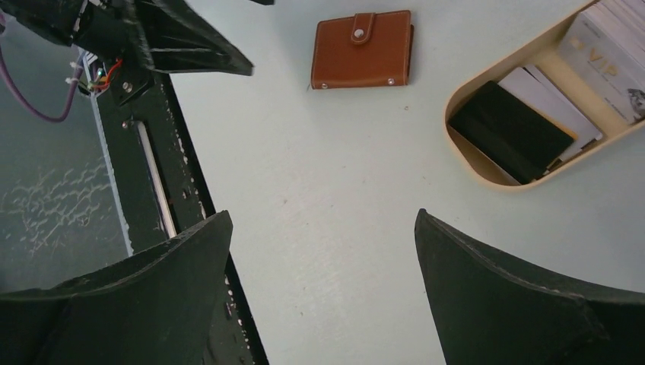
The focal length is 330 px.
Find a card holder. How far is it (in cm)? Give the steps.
Pixel: (363, 41)
Edge pixels: (314, 51), (411, 47)
Size in the image = √((411 − 314)² + (51 − 47)²) = 97 px
Real size ≈ 10.5 cm
Depth = focal length × real size ÷ size in the image = 330 × 10.5 ÷ 97 = 35.7 cm
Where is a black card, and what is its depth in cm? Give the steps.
Pixel: (504, 128)
Edge pixels: (471, 98), (550, 163)
Size in the image = √((550 − 471)² + (163 − 98)²) = 102 px
Real size ≈ 8.5 cm
Depth = focal length × real size ÷ size in the image = 330 × 8.5 ÷ 102 = 27.5 cm
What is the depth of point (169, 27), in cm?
24.2
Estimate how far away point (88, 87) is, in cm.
49.4
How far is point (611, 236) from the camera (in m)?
0.258
